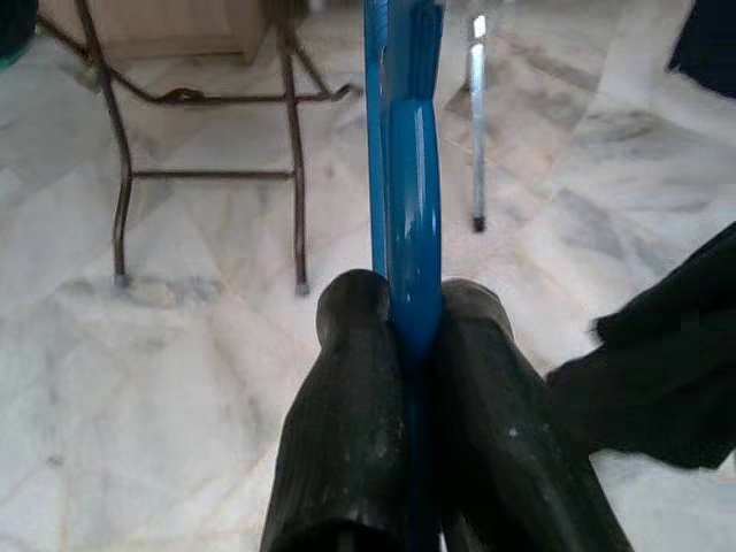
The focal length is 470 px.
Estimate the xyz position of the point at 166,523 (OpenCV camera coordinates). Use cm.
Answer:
(-32.4, 39.1, 73.3)

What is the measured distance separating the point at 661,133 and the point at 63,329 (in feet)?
4.37

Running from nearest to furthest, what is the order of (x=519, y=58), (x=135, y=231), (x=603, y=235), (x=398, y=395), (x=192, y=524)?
(x=398, y=395)
(x=192, y=524)
(x=603, y=235)
(x=135, y=231)
(x=519, y=58)

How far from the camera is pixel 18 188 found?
1167mm

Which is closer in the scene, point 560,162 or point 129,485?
point 129,485

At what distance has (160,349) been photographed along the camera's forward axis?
0.89 m

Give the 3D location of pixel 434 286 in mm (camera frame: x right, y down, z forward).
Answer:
(10, 2, 77)

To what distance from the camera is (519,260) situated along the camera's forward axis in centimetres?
89.8

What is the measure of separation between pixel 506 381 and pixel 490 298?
0.084ft

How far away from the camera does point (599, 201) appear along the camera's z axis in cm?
94.8

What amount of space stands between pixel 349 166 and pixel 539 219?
436 millimetres

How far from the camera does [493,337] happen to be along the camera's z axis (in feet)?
0.23

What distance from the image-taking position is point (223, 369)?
85.1 cm

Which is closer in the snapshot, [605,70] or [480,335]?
[480,335]

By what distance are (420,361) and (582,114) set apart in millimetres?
1181

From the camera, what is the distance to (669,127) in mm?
1029

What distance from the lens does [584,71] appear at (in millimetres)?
1158

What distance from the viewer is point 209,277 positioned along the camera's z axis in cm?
95.5

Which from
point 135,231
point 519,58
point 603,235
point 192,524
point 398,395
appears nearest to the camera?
point 398,395

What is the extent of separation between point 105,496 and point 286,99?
73.4 cm

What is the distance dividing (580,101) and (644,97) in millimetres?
146

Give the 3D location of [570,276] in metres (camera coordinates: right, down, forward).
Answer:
(0.372, 0.001, 0.869)

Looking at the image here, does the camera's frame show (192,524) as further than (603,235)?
No
